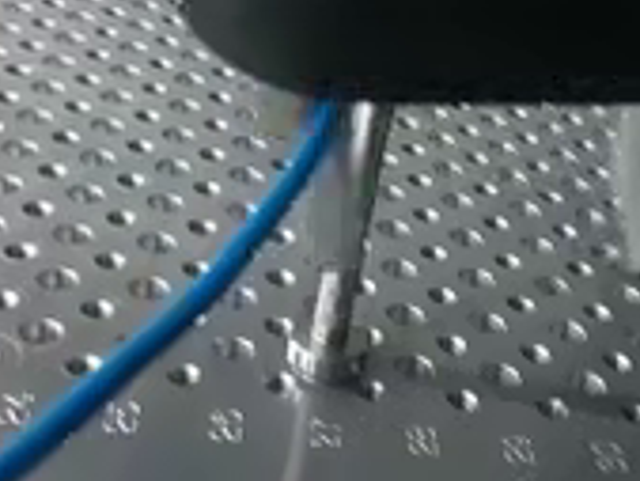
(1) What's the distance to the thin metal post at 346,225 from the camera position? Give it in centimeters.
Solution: Around 22.5 centimeters
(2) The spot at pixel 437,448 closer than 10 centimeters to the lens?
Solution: Nope
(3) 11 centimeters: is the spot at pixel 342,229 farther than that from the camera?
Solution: Yep
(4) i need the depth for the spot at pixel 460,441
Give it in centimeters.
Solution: Around 23.4 centimeters
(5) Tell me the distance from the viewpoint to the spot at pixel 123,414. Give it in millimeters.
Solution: Around 228 millimeters
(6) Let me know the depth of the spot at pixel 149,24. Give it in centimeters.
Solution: Around 40.4 centimeters
